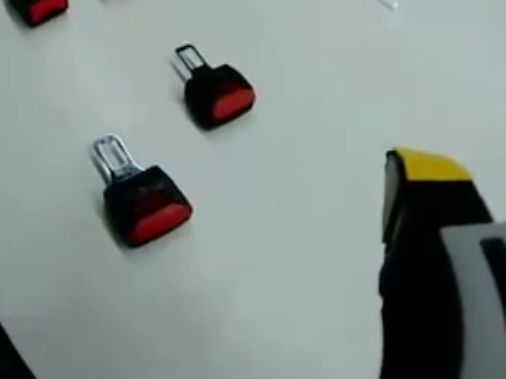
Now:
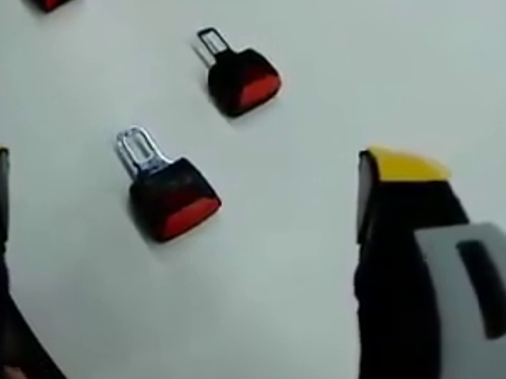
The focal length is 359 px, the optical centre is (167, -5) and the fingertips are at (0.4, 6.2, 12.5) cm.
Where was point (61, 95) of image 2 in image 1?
[43, 104]
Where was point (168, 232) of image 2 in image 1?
[140, 237]
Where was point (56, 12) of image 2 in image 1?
[42, 27]
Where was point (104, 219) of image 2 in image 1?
[78, 221]
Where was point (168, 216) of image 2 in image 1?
[139, 221]
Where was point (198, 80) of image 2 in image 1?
[175, 94]
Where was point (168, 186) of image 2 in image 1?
[139, 192]
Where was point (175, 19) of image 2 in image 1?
[155, 37]
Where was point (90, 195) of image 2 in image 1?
[66, 198]
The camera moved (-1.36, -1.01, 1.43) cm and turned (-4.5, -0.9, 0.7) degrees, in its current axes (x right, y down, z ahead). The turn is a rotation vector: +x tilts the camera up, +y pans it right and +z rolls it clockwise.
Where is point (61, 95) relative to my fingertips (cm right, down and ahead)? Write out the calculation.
Same point in image 1: (43, 104)
Lens distortion: too large to triangulate
Depth: about 28.0 cm
Right of the camera: about -8.7 cm
Down from the camera: about 8.3 cm
Offset = (right, down, depth) - fingertips = (-8.7, 8.3, 28.0) - (0.4, 6.2, 12.5) = (-9.1, 2.1, 15.5) cm
Between the fingers? no
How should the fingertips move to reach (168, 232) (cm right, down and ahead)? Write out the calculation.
Same point in image 1: (140, 237)
Lens distortion: large, but it mostly cancels out here
With the camera's turn undone = (140, 237) rotated by (4.5, 0.9, -0.7) degrees = (149, 198)
Disparity in y = 198 - 232 = -34 px
Pixels from centre = 198 - (-5) = 203 px
Depth = (focal length * move down - pixels from centre * move ahead) / disparity = (359 * (-1.01) - 203 * 1.43) / (-34) = (-362.59 - 290.29) / (-34) = -652.88 / (-34) = 19.2 cm
Right of the camera: about 0.1 cm
Down from the camera: about 15.1 cm
Offset = (right, down, depth) - fingertips = (0.1, 15.1, 19.2) - (0.4, 6.2, 12.5) = (-0.3, 8.9, 6.7) cm
Between the fingers? no
